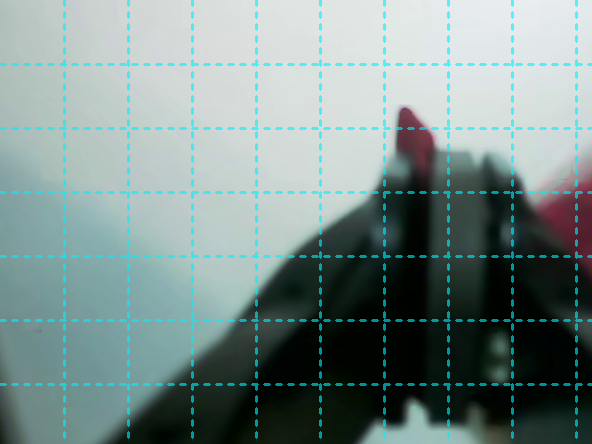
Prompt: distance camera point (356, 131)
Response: 19.7 centimeters

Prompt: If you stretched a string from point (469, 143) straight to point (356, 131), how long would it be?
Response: 3.6 centimeters

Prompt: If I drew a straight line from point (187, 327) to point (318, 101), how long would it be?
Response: 9.1 centimeters

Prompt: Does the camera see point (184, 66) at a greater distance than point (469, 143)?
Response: yes

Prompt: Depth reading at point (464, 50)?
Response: 17.8 centimeters

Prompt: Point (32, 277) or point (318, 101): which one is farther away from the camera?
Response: point (32, 277)

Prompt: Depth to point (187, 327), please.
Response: 23.4 centimeters

